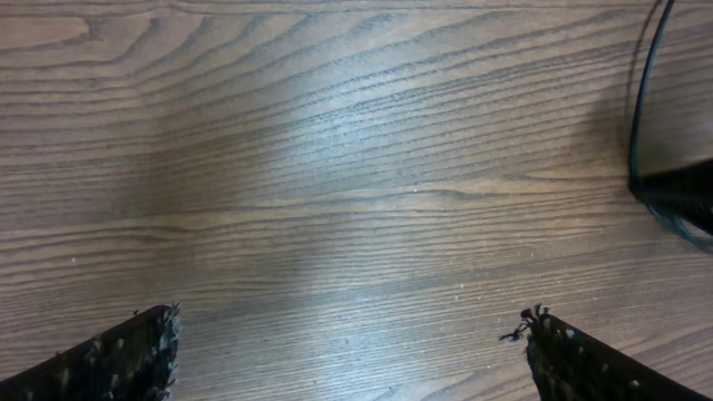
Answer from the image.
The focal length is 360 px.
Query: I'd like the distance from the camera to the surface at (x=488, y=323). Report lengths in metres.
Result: About 0.299 m.
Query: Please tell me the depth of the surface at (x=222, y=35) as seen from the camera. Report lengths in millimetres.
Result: About 228 mm.
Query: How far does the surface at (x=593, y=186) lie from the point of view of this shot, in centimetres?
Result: About 29.8 cm.
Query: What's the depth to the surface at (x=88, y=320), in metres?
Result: About 0.239 m.
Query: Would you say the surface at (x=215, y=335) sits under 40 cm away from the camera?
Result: Yes.
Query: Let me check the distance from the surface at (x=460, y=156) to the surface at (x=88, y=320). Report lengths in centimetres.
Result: About 28.3 cm.
